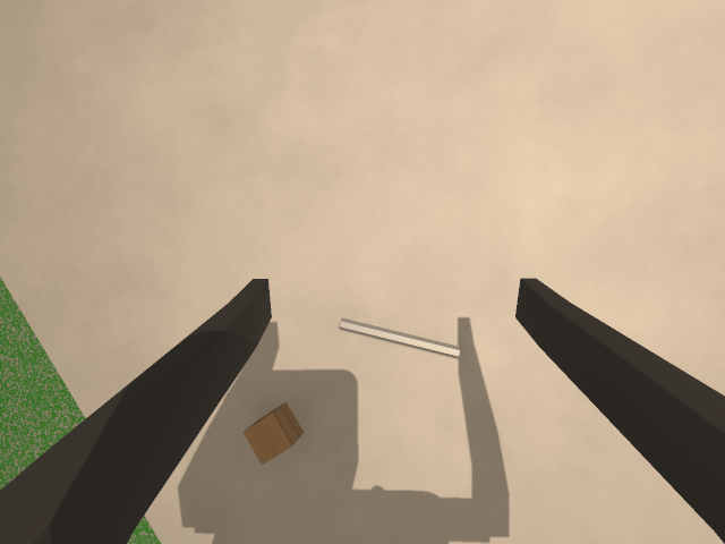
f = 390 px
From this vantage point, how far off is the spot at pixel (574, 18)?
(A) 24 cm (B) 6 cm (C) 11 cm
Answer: A
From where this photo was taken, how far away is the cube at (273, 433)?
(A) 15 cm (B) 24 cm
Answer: B
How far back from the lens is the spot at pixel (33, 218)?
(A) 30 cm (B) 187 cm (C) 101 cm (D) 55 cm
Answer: A
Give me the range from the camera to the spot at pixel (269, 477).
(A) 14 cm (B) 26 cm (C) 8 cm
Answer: B
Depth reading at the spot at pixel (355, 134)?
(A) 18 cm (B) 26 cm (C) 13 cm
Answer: B
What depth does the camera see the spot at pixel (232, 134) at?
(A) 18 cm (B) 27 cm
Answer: B
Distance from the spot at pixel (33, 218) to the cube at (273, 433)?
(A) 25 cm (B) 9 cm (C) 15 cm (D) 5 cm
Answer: A
